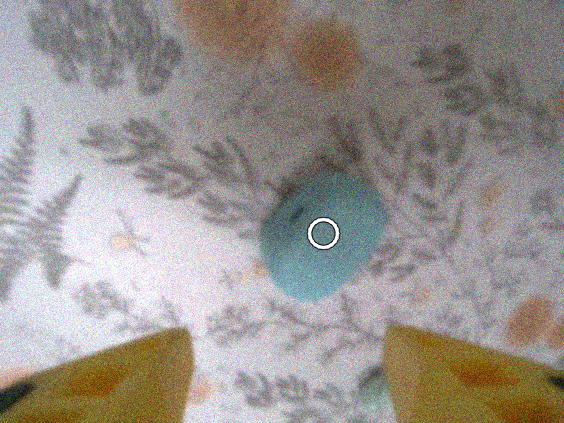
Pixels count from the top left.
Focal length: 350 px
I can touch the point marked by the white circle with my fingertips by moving 2 centimetres right, 0 centimetres up and 5 centimetres forward.
